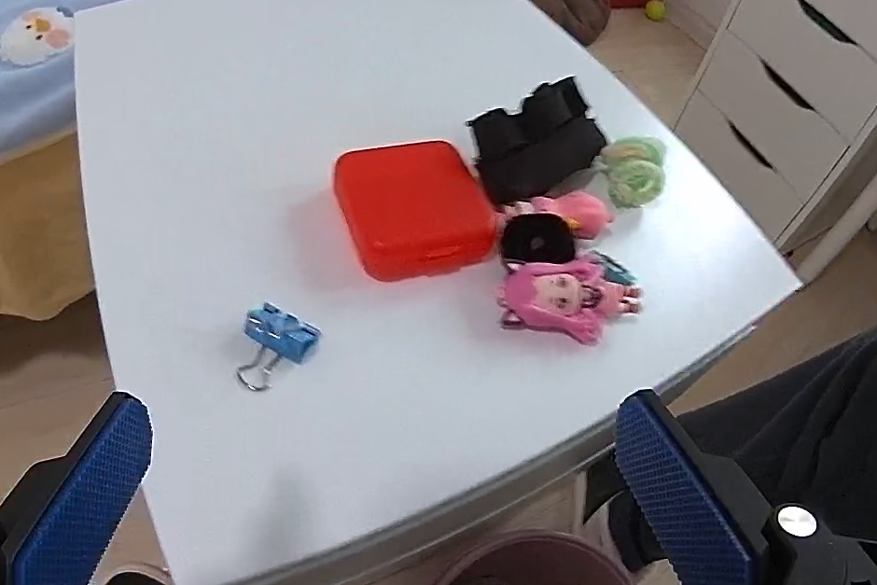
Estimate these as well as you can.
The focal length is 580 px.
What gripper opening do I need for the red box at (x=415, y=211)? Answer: It's about 6.4 centimetres across.
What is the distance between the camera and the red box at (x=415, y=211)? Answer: Maybe 24.4 centimetres.
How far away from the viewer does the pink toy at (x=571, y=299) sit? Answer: That's 22.8 centimetres.
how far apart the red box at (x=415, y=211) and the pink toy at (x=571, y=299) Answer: ~7.5 centimetres
